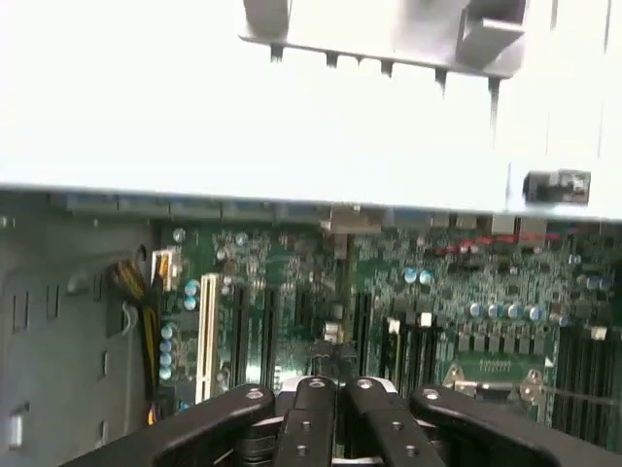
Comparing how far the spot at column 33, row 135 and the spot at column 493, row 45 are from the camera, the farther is the spot at column 493, row 45.
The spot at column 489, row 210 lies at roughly 109 mm from the camera.
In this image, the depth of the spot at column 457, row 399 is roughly 99 mm.
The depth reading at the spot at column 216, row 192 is 107 mm.
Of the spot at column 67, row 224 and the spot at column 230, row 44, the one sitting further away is the spot at column 230, row 44.
